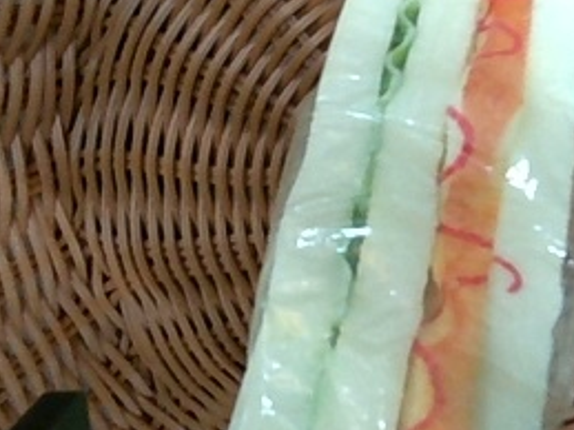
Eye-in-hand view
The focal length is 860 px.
Of the sandwich seen at column 422, row 300 and the point at column 131, row 373, the lower depth value goes to the sandwich seen at column 422, row 300.
The actual distance between the point at column 200, row 56 and the sandwich seen at column 422, row 300 is close to 111 millimetres.
distance from the point at column 131, row 373 to the point at column 151, row 273 is roughly 30 millimetres
